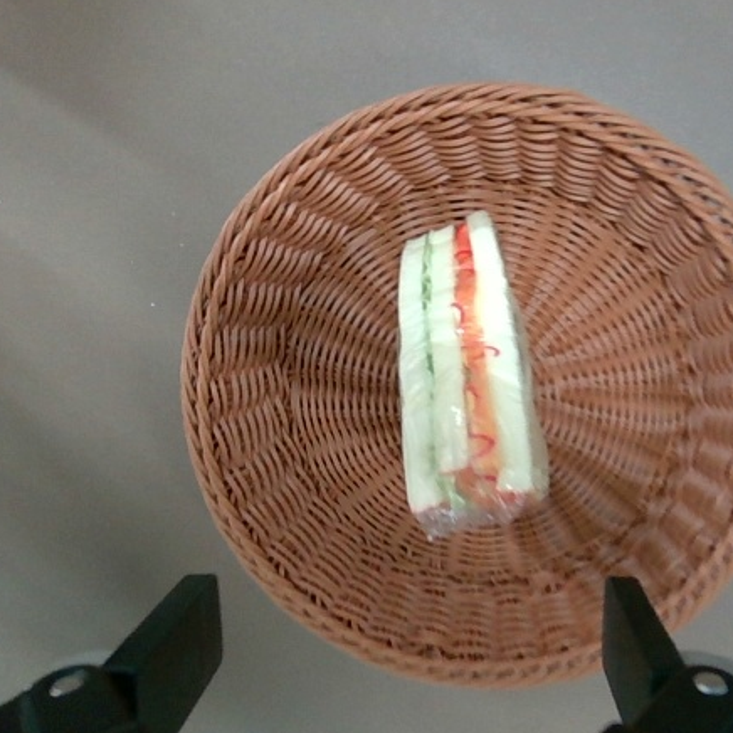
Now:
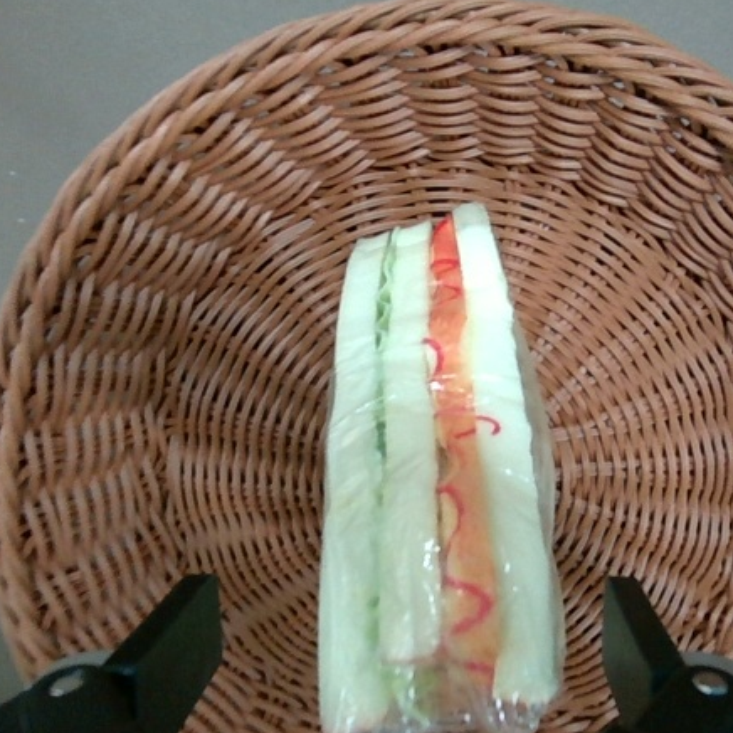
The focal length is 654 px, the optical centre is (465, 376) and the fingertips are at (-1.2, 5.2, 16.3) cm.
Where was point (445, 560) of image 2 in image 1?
[470, 424]
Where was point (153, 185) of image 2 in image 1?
[277, 219]
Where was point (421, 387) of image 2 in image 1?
[451, 332]
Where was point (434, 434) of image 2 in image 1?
[461, 358]
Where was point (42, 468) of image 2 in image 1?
[221, 403]
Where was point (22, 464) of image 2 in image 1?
[210, 401]
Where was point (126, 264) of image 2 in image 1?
[261, 270]
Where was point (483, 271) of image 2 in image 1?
[487, 257]
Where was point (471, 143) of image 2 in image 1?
[477, 169]
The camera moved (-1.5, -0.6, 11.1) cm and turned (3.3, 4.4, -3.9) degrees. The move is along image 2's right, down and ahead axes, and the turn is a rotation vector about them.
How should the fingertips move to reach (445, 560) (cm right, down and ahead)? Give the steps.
In image 1: (470, 424)
Lens distortion: small
With the camera's turn undone = (470, 424) rotated by (-3.3, -4.4, 3.9) degrees = (415, 461)
Parallax in y = 461 - 560 = -99 px
Pixels from centre = 461 - 376 = 85 px
Depth = (focal length * move down - pixels from centre * move ahead) / parallax = (654 * (-0.6) - 85 * 11.1) / (-99) = (-392.4 - 943.5) / (-99) = -1335.9 / (-99) = 13.5 cm
Right of the camera = (x - centre x) * depth / focal length = (445 - 465) * 13.5 / 654 = -0.4 cm
Down from the camera = (y - centre y) * depth / focal length = (560 - 376) * 13.5 / 654 = 3.8 cm
Offset = (right, down, depth) - fingertips = (-0.4, 3.8, 13.5) - (-1.2, 5.2, 16.3) = (0.8, -1.4, -2.8) cm
Between the fingers? no
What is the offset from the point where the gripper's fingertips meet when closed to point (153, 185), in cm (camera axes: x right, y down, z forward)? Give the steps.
In image 1: (277, 219)
Lens distortion: small
With the camera's turn undone = (277, 219) rotated by (-3.3, -4.4, 3.9) degrees = (234, 241)
Parallax in x = 234 - 153 = 81 px
Pixels from centre = 234 - 465 = -231 px
Depth = (focal length * move right - pixels from centre * move ahead) / parallax = (654 * (-1.5) - (-231) * 11.1) / 81 = (-981 - (-2564.1)) / 81 = 1583.1 / 81 = 19.5 cm
Right of the camera = (x - centre x) * depth / focal length = (153 - 465) * 19.5 / 654 = -9.3 cm
Down from the camera = (y - centre y) * depth / focal length = (185 - 376) * 19.5 / 654 = -5.7 cm
Offset = (right, down, depth) - fingertips = (-9.3, -5.7, 19.5) - (-1.2, 5.2, 16.3) = (-8.1, -10.9, 3.2) cm
Between the fingers? no
